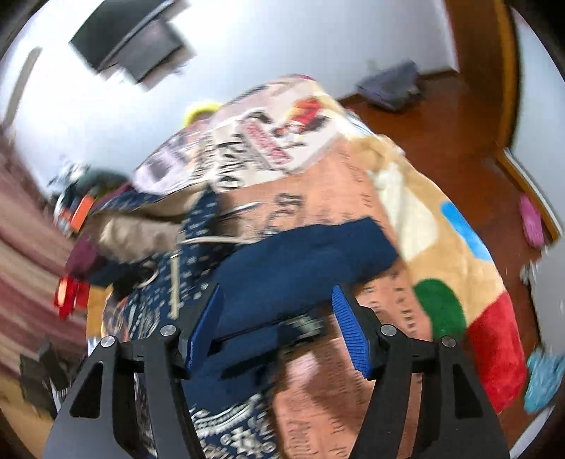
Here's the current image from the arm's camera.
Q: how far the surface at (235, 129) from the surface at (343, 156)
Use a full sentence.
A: Measured point to point, the surface at (235, 129) and the surface at (343, 156) are 16.4 inches apart.
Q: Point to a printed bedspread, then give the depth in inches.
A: (339, 197), 10.4 inches
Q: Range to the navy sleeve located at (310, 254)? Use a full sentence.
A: From the viewpoint of this photo, the navy sleeve located at (310, 254) is 8.0 inches away.
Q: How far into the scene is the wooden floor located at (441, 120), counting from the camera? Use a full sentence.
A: Seen from the camera, the wooden floor located at (441, 120) lies at a depth of 34.5 inches.
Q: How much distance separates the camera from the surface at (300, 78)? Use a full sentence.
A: The z-distance from the camera to the surface at (300, 78) is 23.9 inches.
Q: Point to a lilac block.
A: I can't answer that: there isn't a lilac block in the photo.
